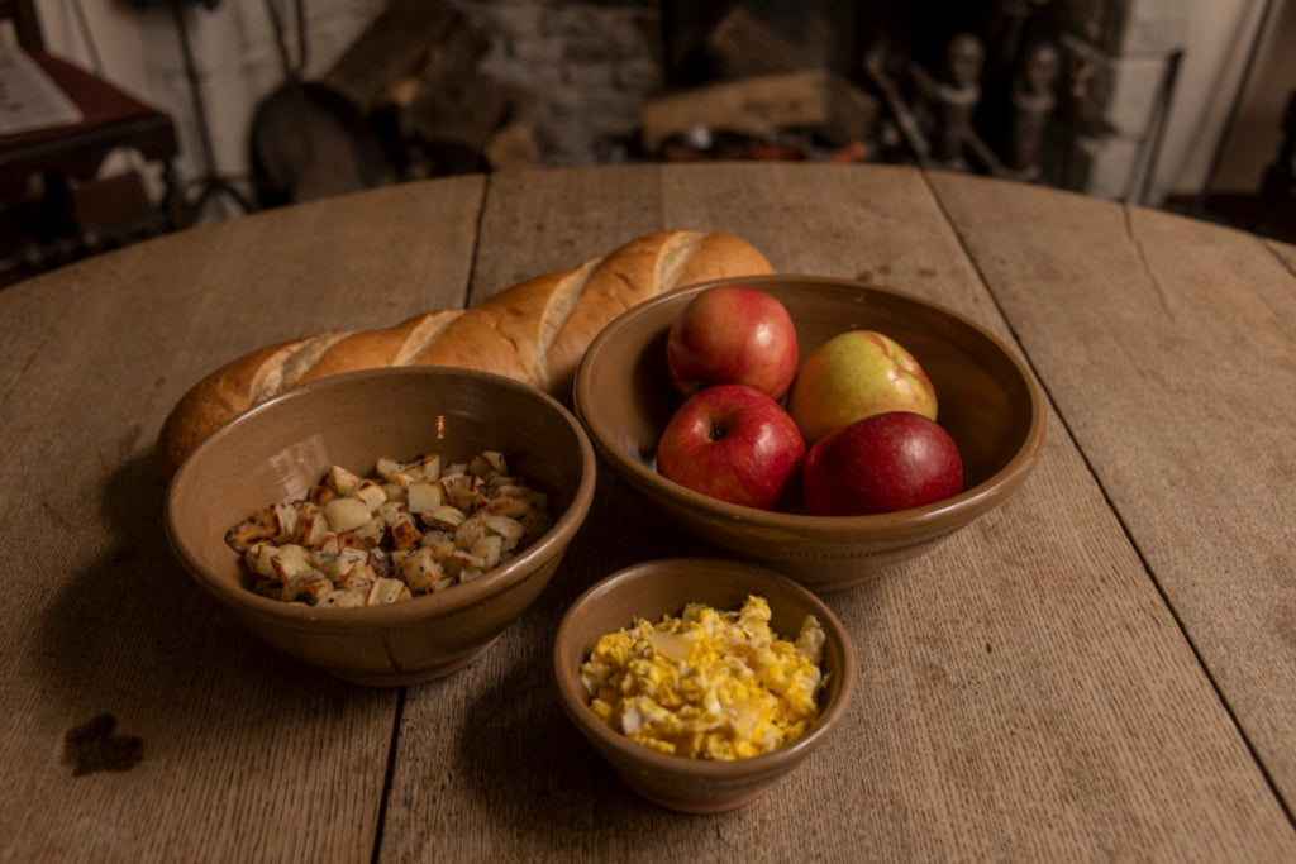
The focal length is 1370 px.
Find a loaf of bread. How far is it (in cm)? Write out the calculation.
Location: (472, 334)
Edge pixels: (166, 423), (757, 252)
Span in the image = sqrt((757 - 166)^2 + (423 - 252)^2) = 615 px
Actual span ≈ 34.4 cm
Depth = focal length * actual span / span in the image = 1370 * 34.4 / 615 = 76.6 cm
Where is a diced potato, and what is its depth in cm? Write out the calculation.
Location: (389, 531)
Edge pixels: (244, 559), (544, 500)
Span in the image = sqrt((544 - 244)^2 + (559 - 500)^2) = 306 px
Actual span ≈ 13.8 cm
Depth = focal length * actual span / span in the image = 1370 * 13.8 / 306 = 61.8 cm
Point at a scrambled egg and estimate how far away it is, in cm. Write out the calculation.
Location: (708, 682)
Edge pixels: (584, 682), (822, 679)
Span in the image = sqrt((822 - 584)^2 + (682 - 679)^2) = 238 px
Actual span ≈ 9.5 cm
Depth = focal length * actual span / span in the image = 1370 * 9.5 / 238 = 54.7 cm
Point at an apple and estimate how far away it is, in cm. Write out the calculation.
Location: (881, 467)
Edge pixels: (801, 481), (958, 452)
Span in the image = sqrt((958 - 801)^2 + (481 - 452)^2) = 160 px
Actual span ≈ 7.2 cm
Depth = focal length * actual span / span in the image = 1370 * 7.2 / 160 = 61.6 cm
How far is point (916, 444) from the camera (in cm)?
61.3
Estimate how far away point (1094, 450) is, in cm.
75.0
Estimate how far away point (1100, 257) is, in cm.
96.9
